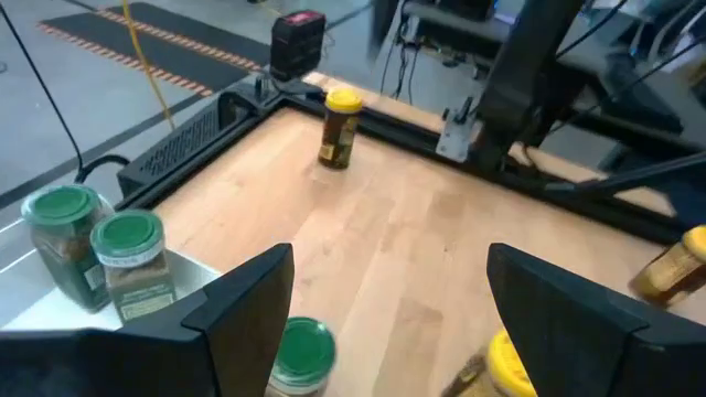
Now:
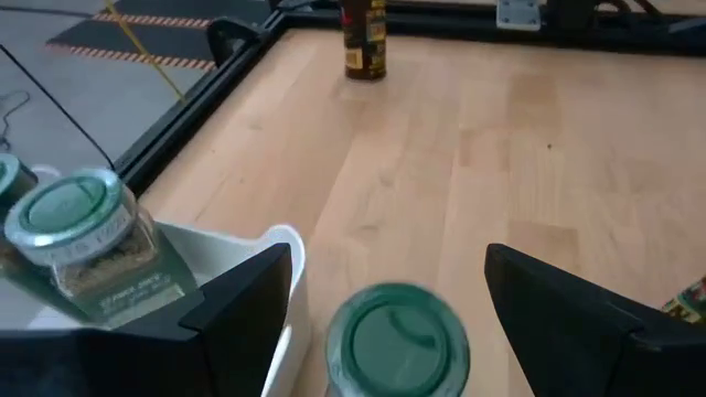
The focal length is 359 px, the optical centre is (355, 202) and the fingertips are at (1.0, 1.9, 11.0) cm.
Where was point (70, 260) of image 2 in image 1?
[121, 266]
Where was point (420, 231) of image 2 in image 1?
[341, 291]
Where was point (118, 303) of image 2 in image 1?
[131, 298]
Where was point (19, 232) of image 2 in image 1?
[98, 241]
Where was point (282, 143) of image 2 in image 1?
[258, 202]
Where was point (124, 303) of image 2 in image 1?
[134, 299]
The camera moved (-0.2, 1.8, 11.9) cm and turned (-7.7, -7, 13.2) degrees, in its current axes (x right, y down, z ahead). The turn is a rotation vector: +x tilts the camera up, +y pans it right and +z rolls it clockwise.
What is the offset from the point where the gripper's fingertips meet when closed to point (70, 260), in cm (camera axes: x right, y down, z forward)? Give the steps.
Same point in image 1: (121, 266)
Lens distortion: small
Without the rotation = (121, 266) rotated by (7.7, 7, -13.2) degrees = (196, 257)
Parallax in x = 196 − 70 = 126 px
Pixels from centre = 196 − 355 = -159 px
Depth = (focal length × move right − pixels from centre × move ahead) ÷ parallax = (359 × (-0.2) − (-159) × 11.9) ÷ 126 = (-71.8 − (-1892.1)) ÷ 126 = 1820.3 ÷ 126 = 14.4 cm
Right of the camera ≈ -11.6 cm
Down from the camera ≈ 2.4 cm
Offset = (right, down, depth) − fingertips = (-11.6, 2.4, 14.4) − (1.0, 1.9, 11.0) = (-12.6, 0.5, 3.4) cm
Would closing now pinch that exact spot? no
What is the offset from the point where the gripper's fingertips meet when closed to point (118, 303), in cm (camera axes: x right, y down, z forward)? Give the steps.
Same point in image 1: (131, 298)
Lens distortion: small
Without the rotation = (131, 298) rotated by (7.7, 7, -13.2) degrees = (213, 283)
Parallax in x = 213 − 118 = 95 px
Pixels from centre = 213 − 355 = -142 px
Depth = (focal length × move right − pixels from centre × move ahead) ÷ parallax = (359 × (-0.2) − (-142) × 11.9) ÷ 95 = (-71.8 − (-1689.8)) ÷ 95 = 1618 ÷ 95 = 17.0 cm
Right of the camera ≈ -11.4 cm
Down from the camera ≈ 4.9 cm
Offset = (right, down, depth) − fingertips = (-11.4, 4.9, 17.0) − (1.0, 1.9, 11.0) = (-12.4, 3.0, 6.0) cm
Would closing now pinch that exact spot? no
